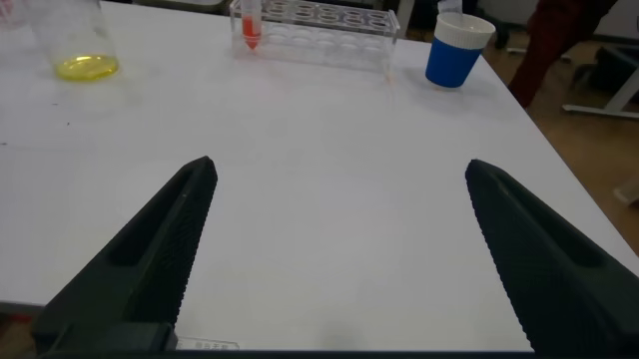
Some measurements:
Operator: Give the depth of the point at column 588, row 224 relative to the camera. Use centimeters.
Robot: 31.5 cm.
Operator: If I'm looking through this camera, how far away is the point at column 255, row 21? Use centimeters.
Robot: 46.4 cm.
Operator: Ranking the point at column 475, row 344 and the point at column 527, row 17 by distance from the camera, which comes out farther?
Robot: The point at column 527, row 17.
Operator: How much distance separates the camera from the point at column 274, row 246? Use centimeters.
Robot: 26.1 cm.
